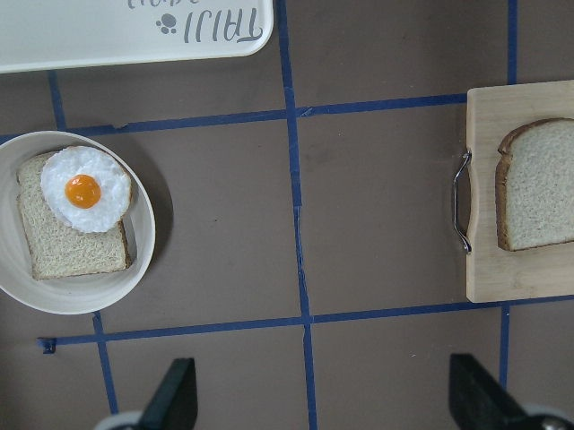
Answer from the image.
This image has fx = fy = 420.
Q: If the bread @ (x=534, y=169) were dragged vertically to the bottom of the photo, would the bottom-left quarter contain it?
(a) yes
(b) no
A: (b) no
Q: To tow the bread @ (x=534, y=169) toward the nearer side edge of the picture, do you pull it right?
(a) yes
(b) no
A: (a) yes
